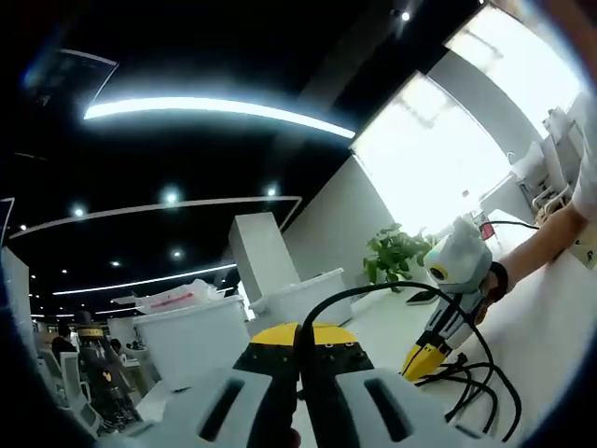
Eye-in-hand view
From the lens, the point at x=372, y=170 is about 276 centimeters away.
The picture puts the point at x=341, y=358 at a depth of 6 centimeters.
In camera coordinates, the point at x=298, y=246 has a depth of 443 centimeters.
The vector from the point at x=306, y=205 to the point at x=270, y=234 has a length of 117 centimeters.
